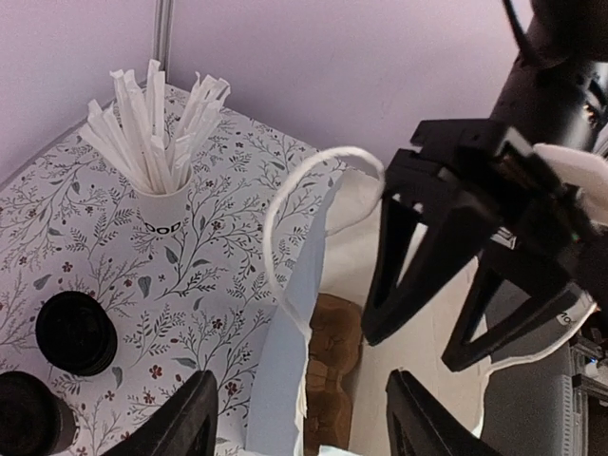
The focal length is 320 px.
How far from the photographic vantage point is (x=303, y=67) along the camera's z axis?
638 millimetres

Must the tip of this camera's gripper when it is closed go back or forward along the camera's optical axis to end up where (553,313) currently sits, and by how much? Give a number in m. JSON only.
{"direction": "forward", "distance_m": 0.030}

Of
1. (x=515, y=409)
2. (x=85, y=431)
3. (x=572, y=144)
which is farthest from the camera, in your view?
(x=515, y=409)

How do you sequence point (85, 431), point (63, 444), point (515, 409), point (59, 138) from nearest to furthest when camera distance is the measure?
point (63, 444), point (85, 431), point (515, 409), point (59, 138)

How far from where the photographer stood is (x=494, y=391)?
44.6cm

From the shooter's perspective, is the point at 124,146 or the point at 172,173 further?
the point at 172,173

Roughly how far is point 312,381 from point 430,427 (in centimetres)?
32.2

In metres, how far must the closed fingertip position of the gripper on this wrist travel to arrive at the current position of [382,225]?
0.086

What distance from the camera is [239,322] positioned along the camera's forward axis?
418 mm

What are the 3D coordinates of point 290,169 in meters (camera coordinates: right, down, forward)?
(-0.022, -0.106, 0.632)

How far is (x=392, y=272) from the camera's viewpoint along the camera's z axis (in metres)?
0.148

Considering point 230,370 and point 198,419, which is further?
point 230,370

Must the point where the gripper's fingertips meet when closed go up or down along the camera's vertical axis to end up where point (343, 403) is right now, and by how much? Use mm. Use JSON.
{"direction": "down", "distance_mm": 162}

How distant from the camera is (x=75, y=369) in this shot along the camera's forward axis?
0.260m

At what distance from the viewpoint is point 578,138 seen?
102 millimetres

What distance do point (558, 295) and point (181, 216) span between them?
0.443 m

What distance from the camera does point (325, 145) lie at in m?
0.755

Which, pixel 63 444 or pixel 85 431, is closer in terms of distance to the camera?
pixel 63 444

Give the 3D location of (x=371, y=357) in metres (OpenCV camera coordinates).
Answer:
(0.087, 0.165, 0.369)

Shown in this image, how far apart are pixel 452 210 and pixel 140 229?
0.464m

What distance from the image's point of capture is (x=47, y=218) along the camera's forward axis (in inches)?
16.10

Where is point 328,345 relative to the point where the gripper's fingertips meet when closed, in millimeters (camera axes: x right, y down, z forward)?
(34, 102, 296)

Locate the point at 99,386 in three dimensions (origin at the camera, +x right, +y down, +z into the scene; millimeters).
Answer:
(-244, 197, 306)

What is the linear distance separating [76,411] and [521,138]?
1.532ft

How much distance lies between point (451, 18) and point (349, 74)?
0.241 meters

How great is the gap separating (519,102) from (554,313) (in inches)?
4.10

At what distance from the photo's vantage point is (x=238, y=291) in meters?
0.446
